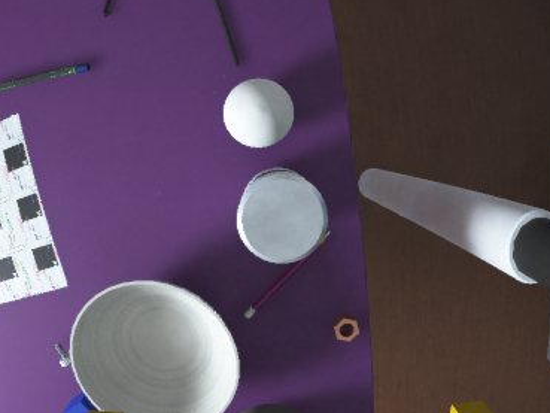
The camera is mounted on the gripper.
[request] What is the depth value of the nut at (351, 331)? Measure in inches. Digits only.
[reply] 18.9
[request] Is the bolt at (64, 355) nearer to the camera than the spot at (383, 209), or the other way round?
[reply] bolt at (64, 355)
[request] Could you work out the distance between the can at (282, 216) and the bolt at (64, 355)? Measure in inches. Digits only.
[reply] 12.9
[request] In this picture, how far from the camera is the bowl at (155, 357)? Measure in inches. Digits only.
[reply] 18.9
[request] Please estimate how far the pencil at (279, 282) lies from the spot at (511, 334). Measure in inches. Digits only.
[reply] 49.8
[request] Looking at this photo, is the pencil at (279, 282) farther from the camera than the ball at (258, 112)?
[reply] Yes.
